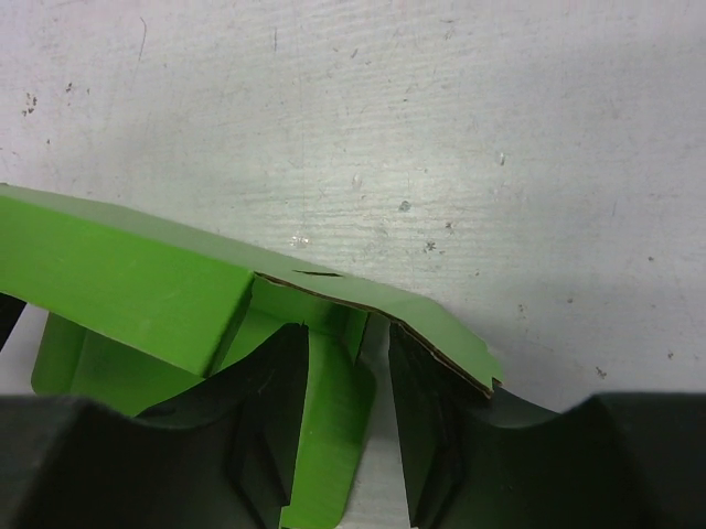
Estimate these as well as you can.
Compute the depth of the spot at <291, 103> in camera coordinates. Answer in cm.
17.7
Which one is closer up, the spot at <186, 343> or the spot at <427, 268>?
spot at <186, 343>
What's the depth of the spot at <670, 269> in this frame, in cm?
13.9
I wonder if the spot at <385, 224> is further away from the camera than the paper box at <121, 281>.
Yes
